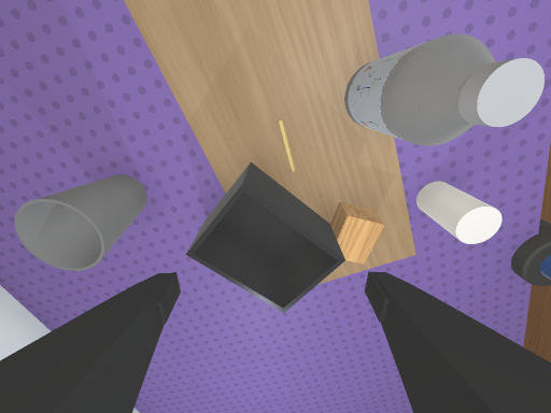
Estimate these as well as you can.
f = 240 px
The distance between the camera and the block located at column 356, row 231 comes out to 29.8 cm.
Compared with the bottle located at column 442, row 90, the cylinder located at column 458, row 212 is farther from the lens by 11.8 cm.
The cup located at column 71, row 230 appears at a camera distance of 26.8 cm.
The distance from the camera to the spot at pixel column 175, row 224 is 34.3 cm.
